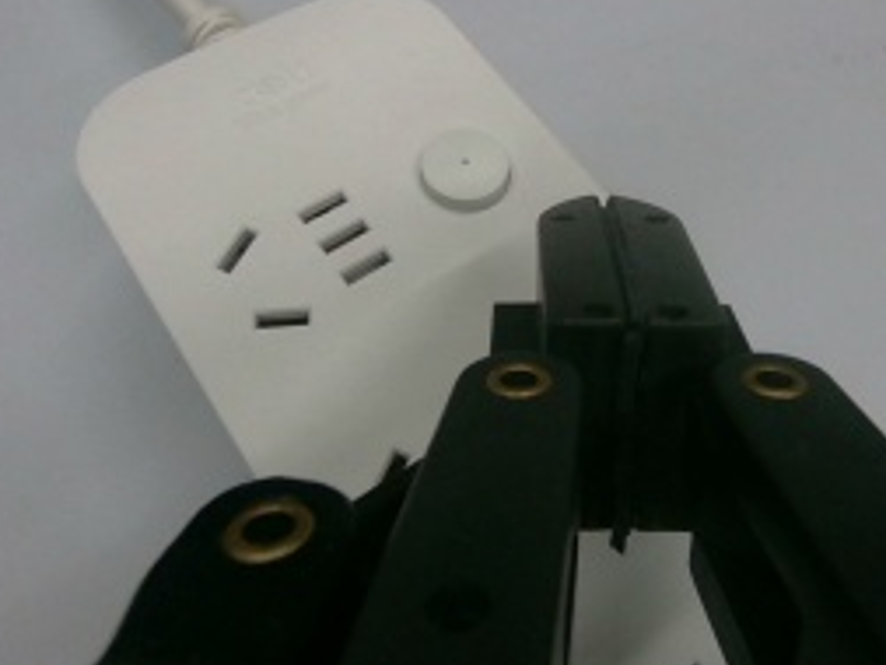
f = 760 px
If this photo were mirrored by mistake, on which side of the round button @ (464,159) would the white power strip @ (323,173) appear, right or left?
right
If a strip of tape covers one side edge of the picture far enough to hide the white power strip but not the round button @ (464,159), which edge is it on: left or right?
left
